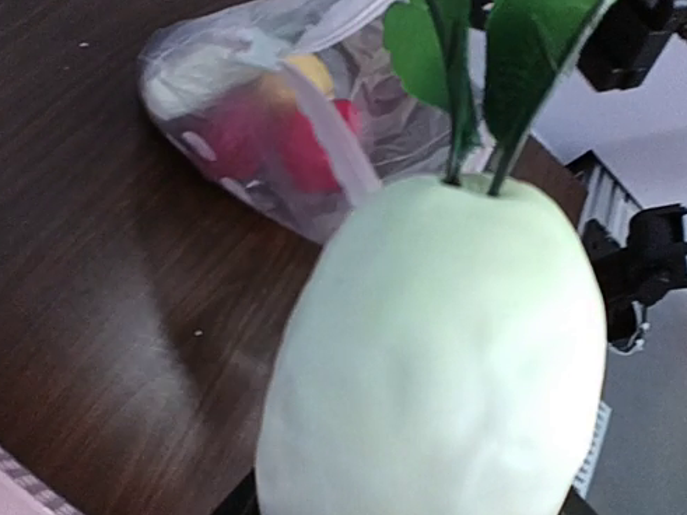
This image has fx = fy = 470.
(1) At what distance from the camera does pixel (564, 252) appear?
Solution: 2.3 inches
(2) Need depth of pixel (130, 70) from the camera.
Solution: 15.0 inches
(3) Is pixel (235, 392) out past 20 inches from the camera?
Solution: nope
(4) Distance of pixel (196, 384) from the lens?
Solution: 12.6 inches
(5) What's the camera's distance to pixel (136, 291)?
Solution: 12.8 inches
